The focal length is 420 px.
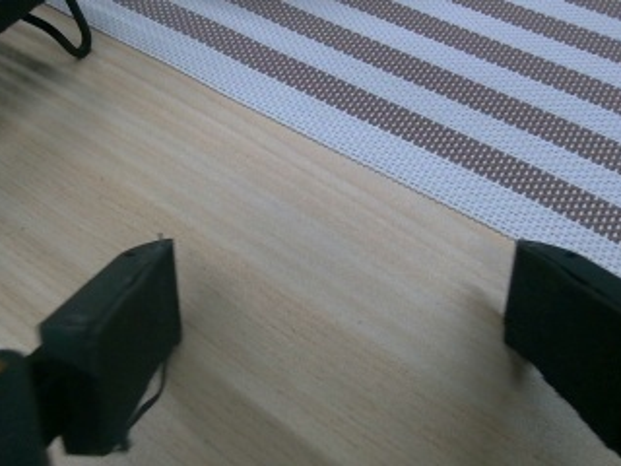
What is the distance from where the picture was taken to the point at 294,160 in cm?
12.4

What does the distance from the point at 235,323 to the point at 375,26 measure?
4.52 inches

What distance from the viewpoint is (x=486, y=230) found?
0.375 ft

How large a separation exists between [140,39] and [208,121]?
0.05m

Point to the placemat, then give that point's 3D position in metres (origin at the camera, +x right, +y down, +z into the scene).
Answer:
(478,117), at (0.052, -0.036, 0.132)

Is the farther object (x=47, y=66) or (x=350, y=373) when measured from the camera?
(x=47, y=66)

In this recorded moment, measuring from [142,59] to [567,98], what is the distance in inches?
5.56

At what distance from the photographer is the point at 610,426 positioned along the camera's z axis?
6.5 centimetres

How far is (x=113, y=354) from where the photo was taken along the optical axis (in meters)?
0.06

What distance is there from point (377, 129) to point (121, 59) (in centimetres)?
9.1

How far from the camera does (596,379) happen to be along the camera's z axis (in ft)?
0.22

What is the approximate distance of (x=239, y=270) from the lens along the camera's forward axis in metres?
0.11

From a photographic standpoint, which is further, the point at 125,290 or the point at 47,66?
the point at 47,66

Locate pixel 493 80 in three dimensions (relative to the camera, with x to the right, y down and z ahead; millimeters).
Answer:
(60, -50, 139)

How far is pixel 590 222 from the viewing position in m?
0.12

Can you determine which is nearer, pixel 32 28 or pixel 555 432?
pixel 555 432

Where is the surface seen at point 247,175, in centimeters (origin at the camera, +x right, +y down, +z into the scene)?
(-1.8, -1.7, 12.2)

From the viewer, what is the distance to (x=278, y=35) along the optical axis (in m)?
0.15
